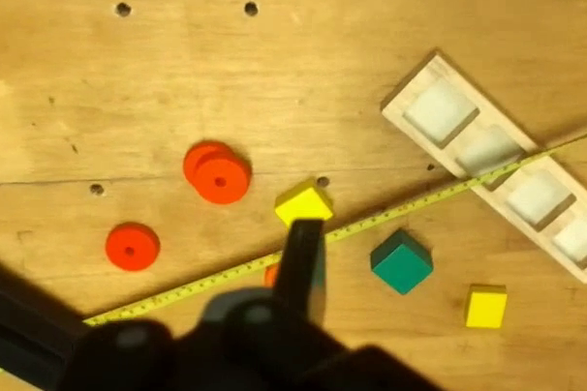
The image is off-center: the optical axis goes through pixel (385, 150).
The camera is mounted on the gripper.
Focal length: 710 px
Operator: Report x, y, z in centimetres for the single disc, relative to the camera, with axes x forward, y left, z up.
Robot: (50.9, 18.0, -6.9)
